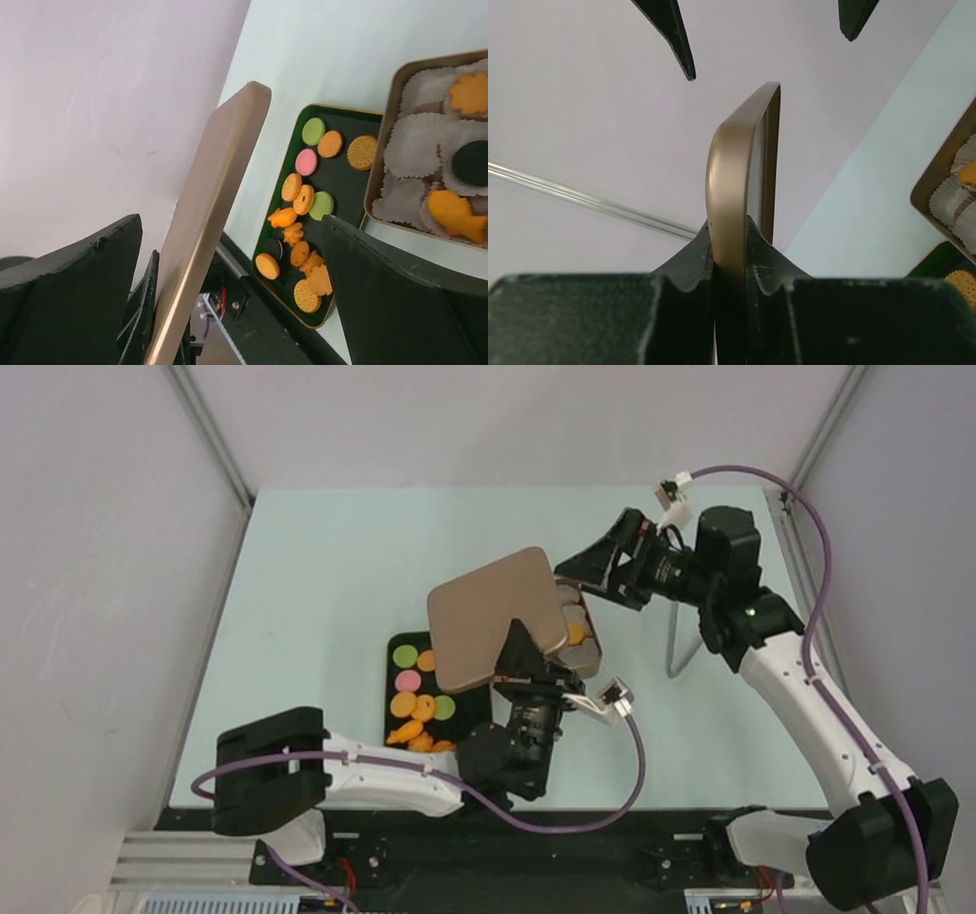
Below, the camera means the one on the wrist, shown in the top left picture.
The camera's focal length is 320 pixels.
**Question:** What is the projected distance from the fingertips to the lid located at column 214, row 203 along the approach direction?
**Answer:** 1.6 cm

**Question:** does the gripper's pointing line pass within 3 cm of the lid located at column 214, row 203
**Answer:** yes

